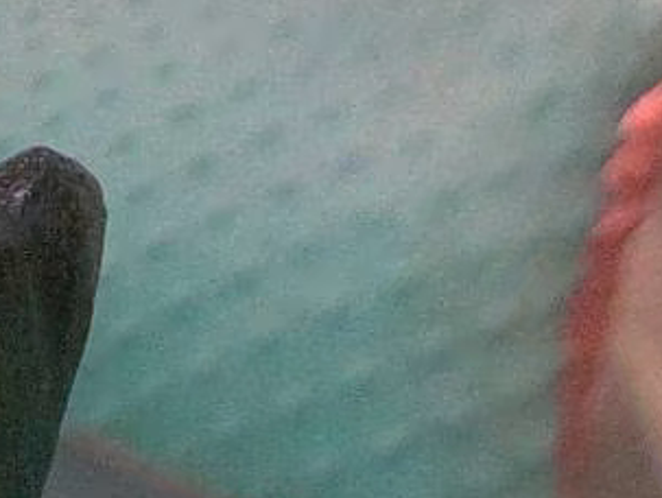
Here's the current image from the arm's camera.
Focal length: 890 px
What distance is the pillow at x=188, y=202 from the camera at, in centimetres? about 27.6 cm
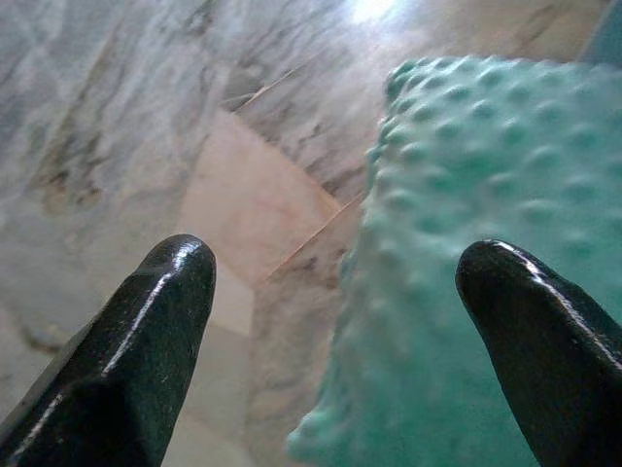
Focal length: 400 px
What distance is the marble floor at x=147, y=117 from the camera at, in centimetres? about 84.1 cm
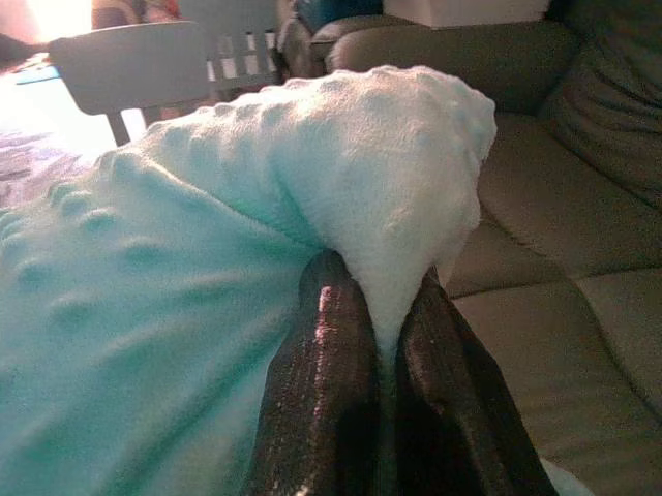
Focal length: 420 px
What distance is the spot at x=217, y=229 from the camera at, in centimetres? about 10.7 cm
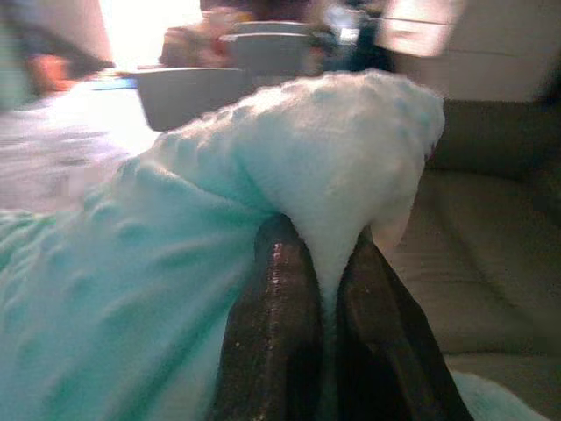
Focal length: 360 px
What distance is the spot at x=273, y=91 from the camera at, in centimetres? about 11.5 cm
